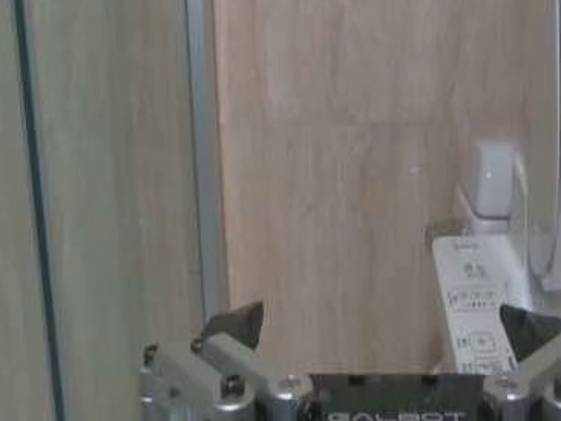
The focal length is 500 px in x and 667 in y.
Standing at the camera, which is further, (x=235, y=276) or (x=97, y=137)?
(x=235, y=276)

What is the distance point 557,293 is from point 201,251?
0.538m

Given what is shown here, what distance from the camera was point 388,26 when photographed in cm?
73.3

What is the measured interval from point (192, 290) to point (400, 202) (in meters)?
0.334

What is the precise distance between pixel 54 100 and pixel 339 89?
39.3cm

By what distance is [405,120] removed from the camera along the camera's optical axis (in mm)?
753

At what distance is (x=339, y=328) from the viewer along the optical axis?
0.829 m

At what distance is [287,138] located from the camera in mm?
790

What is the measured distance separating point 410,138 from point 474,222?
195 mm

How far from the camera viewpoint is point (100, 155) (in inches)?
28.07

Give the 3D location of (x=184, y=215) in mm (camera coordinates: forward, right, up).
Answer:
(774, -136, -3)

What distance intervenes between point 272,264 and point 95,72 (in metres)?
0.332

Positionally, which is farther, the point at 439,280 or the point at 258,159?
the point at 258,159

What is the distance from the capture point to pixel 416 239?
78.4cm

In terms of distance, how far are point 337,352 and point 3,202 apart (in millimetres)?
567

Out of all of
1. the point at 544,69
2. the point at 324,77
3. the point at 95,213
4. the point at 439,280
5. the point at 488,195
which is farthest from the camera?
the point at 324,77

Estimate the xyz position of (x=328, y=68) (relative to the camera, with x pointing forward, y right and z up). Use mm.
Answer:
(759, 76, 166)

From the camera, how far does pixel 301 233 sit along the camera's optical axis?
812 mm

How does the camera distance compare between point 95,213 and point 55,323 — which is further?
point 95,213

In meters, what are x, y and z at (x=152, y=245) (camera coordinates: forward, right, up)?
(0.757, -0.177, -0.035)

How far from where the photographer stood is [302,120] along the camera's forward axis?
0.780 metres

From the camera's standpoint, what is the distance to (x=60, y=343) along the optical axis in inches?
17.86

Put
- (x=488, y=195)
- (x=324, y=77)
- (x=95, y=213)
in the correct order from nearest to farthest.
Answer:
(x=488, y=195) → (x=95, y=213) → (x=324, y=77)
